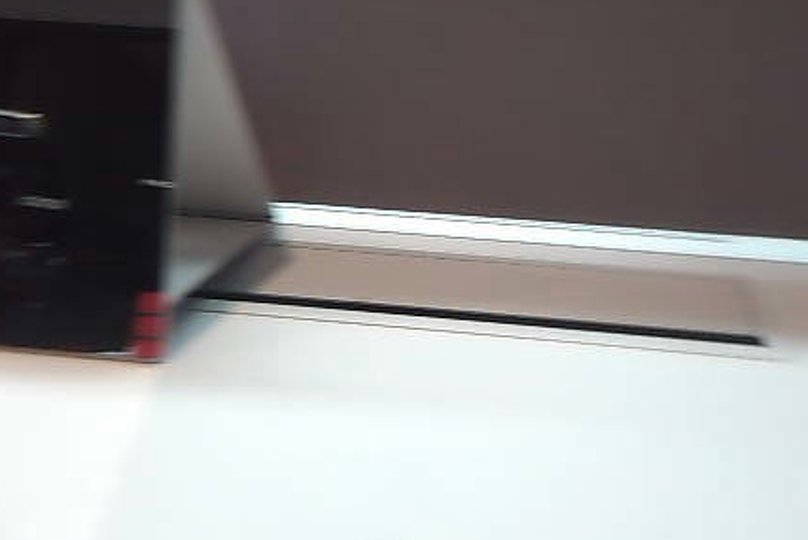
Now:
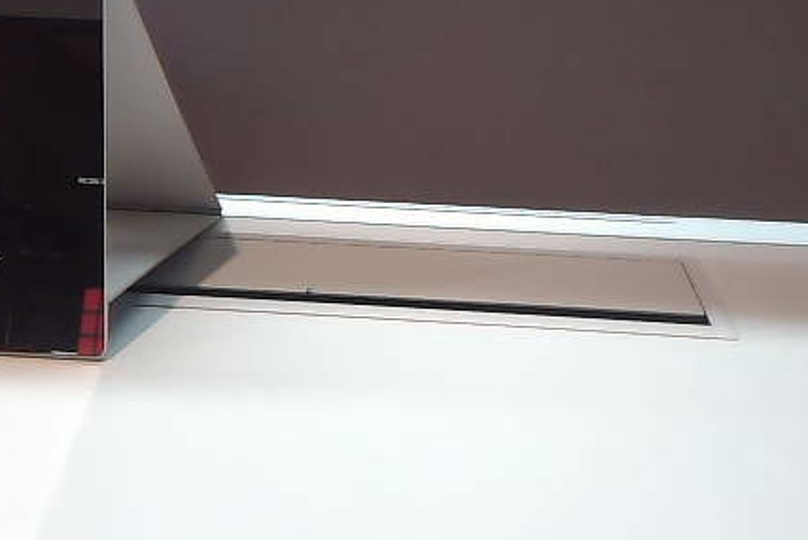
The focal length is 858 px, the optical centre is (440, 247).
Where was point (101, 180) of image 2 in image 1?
[158, 183]
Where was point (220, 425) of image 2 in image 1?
[271, 432]
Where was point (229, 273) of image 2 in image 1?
[288, 281]
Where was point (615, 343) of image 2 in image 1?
[672, 364]
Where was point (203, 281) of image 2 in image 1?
[262, 288]
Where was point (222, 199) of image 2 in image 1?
[283, 208]
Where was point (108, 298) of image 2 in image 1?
[165, 302]
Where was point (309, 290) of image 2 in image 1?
[362, 300]
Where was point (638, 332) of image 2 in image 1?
[696, 353]
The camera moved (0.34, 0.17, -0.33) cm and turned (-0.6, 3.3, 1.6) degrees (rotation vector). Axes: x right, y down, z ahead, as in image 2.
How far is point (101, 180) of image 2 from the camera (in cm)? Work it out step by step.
In image 1: (158, 183)
Lens distortion: small
Corrected for the turn = (158, 183) rotated by (0.6, -3.3, -1.6) degrees = (100, 181)
Disparity in x = 100 − 101 = -1 px, too small to triangulate
Depth ≈ 45.9 cm
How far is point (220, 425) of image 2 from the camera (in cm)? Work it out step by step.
In image 1: (271, 432)
Lens distortion: small
Corrected for the turn = (271, 432) rotated by (0.6, -3.3, -1.6) degrees = (225, 430)
Disparity in x = 225 − 220 = 5 px, too small to triangulate
Depth ≈ 41.6 cm
